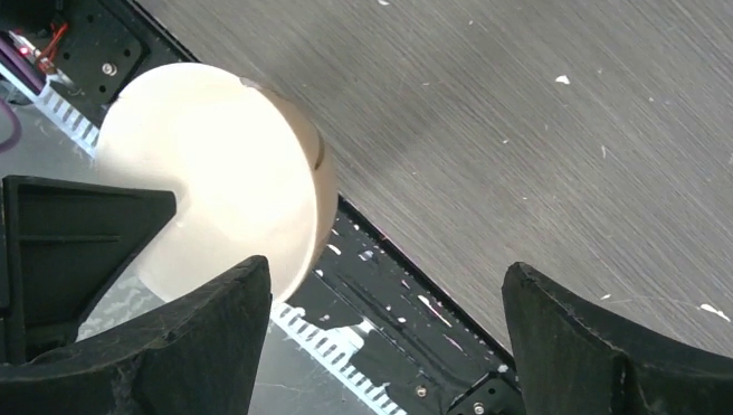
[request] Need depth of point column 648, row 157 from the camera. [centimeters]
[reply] Close to 36.3 centimeters.
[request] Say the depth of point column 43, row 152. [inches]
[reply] Around 18.2 inches.
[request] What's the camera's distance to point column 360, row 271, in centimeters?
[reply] Around 43.3 centimeters.
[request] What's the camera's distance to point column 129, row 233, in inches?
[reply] It's 9.2 inches away.
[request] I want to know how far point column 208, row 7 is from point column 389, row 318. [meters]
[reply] Roughly 0.305 meters.
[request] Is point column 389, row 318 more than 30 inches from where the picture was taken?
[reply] no
